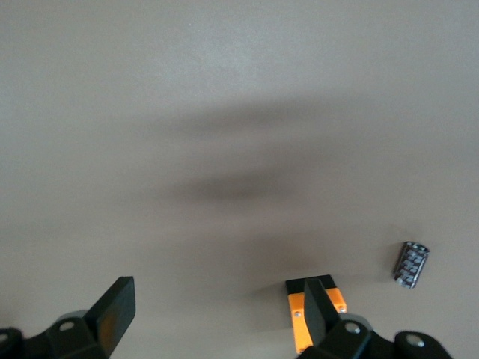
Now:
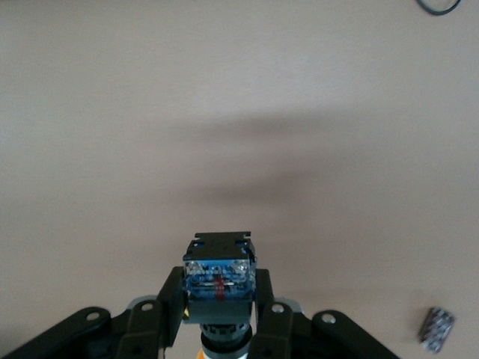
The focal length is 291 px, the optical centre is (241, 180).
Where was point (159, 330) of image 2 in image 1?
on the gripper
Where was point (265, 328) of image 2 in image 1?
on the gripper
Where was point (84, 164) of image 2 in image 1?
out of view
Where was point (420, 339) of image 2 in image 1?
[396, 276]
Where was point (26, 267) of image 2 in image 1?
out of view
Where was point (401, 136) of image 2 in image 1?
[362, 47]
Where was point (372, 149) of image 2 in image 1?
[331, 66]
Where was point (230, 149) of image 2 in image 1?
[169, 78]
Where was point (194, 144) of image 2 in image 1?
[125, 75]
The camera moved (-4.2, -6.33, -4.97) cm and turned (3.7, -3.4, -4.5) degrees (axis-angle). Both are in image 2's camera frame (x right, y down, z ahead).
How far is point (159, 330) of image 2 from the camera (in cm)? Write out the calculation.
Match in image 1: it moves with the camera, so can't triangulate
Depth ≈ 10.2 cm
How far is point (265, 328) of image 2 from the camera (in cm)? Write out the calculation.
Match in image 1: it moves with the camera, so can't triangulate
Depth ≈ 10.3 cm
